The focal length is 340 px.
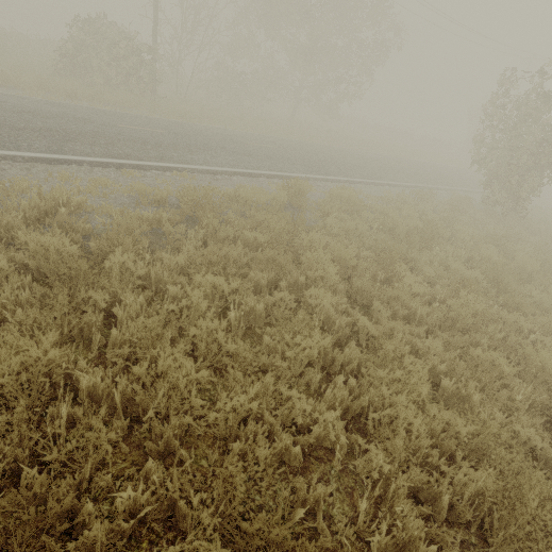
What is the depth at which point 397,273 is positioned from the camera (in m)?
6.44

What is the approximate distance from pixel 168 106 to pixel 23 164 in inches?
536

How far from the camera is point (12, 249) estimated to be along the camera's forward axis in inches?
178

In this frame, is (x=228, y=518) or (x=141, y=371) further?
(x=141, y=371)

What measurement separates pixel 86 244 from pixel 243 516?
4.48 metres

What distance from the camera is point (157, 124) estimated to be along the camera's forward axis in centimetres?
1306

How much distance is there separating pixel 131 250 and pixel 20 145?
5.25 metres

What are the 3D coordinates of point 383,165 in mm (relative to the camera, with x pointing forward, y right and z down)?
(18497, 5925, -6100)

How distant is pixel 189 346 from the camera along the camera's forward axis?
3598 mm

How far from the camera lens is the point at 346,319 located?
4.83 meters

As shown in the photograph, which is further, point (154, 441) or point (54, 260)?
point (54, 260)

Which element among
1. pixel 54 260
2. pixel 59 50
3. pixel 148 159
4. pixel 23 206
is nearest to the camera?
pixel 54 260

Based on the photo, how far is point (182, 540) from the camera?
245cm

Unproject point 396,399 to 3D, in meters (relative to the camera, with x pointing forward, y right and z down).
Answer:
(3.43, 1.23, 1.26)

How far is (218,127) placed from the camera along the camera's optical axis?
17.0 metres

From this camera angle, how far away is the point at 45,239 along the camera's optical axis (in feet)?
13.7

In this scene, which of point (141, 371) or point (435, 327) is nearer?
point (141, 371)

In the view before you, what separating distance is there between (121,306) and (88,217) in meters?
2.67

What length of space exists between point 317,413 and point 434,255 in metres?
5.83

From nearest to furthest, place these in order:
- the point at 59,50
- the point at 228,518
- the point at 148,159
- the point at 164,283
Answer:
the point at 228,518 → the point at 164,283 → the point at 148,159 → the point at 59,50

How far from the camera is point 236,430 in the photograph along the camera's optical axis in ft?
9.90

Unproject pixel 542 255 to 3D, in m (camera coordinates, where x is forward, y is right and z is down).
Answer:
(10.12, 8.18, -0.63)

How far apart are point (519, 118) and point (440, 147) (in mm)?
31791
